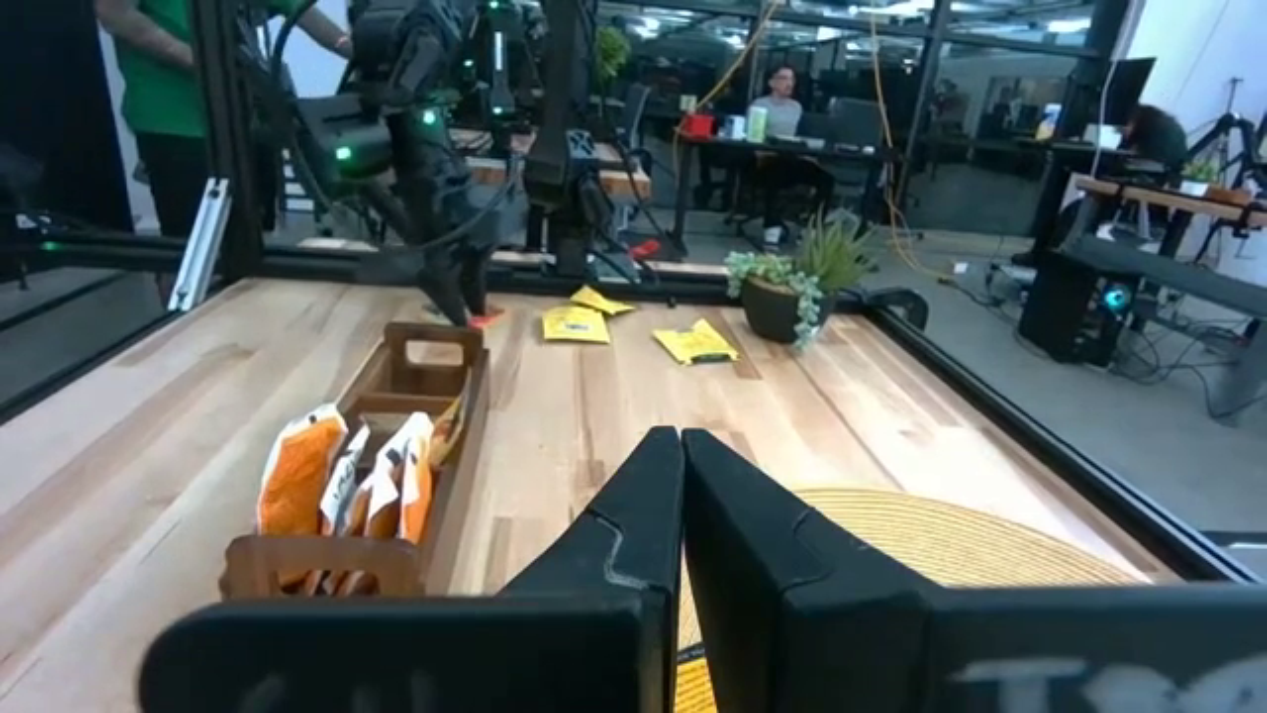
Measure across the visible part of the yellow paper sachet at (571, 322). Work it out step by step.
Actual size ≈ 6.2 cm
Endpoints: (543, 321), (604, 325)
Apparent size = √((604 − 543)² + (325 − 321)²) = 61 px
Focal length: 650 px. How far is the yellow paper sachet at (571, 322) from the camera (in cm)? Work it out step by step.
Depth = focal length × actual size / apparent size = 650 × 6.2 / 61 = 66.1 cm
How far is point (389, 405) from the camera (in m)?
0.390
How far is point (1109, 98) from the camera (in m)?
3.491
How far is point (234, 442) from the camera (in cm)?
41.9
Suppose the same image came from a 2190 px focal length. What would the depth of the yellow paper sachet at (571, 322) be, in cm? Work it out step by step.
Depth = focal length × actual size / apparent size = 2190 × 6.2 / 61 = 222.6 cm
